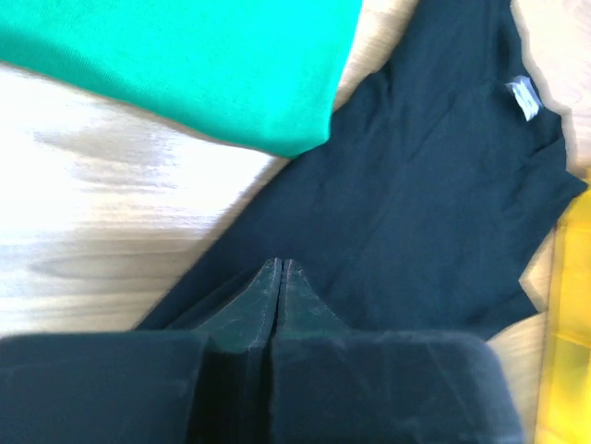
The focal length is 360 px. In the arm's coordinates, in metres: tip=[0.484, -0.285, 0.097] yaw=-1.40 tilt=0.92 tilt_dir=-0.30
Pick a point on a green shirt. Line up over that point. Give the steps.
Green shirt: at (185, 65)
Where the gripper would land: (229, 245)
Gap right in the picture ~ -0.028 m
Gap up in the picture ~ 0.087 m
Picture right, in the arm's axes = (cos(yaw), sin(yaw)) = (cos(-1.40), sin(-1.40)) = (0.170, -0.985)
Picture up, in the arm's axes = (-sin(yaw), cos(yaw)) = (0.985, 0.170)
Move = gap right * picture right + gap up * picture up = -0.028 * (0.170, -0.985) + 0.087 * (0.985, 0.170) = (0.081, 0.042) m
Target = tip + move = (0.484, -0.285) + (0.081, 0.042) = (0.565, -0.243) m
Distance to move = sqrt(0.081**2 + 0.042**2) = 0.091 m
Lined up before moving (within 0.02 m)? 0.091 >= 0.02, so no
